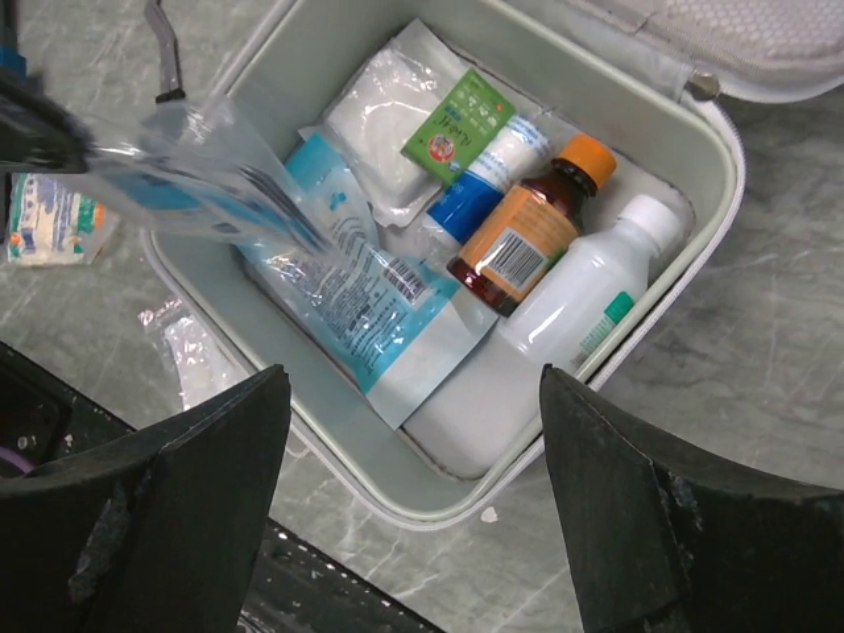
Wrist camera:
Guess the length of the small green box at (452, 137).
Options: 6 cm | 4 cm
6 cm

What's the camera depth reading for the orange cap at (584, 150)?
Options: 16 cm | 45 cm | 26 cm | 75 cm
26 cm

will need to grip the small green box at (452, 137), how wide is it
4 cm

